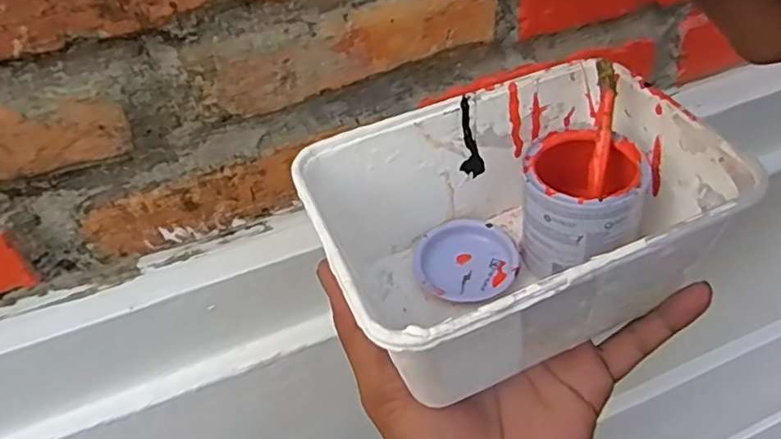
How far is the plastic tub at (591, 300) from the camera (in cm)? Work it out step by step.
Endpoints: (362, 328), (754, 159)
True size ≈ 19.8 cm
Size in pixels = √((754 − 362)² + (328 − 159)²) = 427 px
Focal length ≈ 620 px
Distance = focal length × true size / size in pixels = 620 × 19.8 / 427 = 28.7 cm
